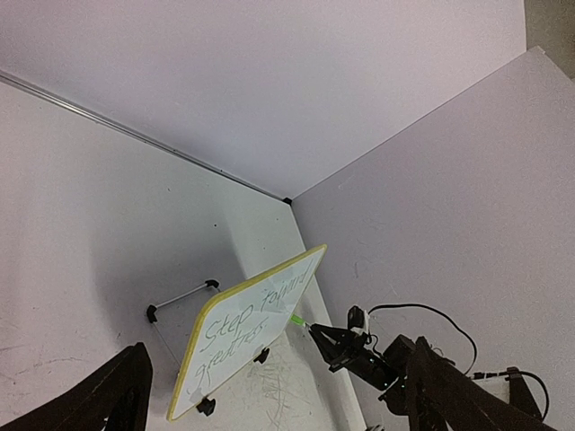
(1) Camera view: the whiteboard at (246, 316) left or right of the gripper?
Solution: left
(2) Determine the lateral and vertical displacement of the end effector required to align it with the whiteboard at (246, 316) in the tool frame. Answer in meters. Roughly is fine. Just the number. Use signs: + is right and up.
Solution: -0.04, -0.16
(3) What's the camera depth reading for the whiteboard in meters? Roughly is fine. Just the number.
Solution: 0.33
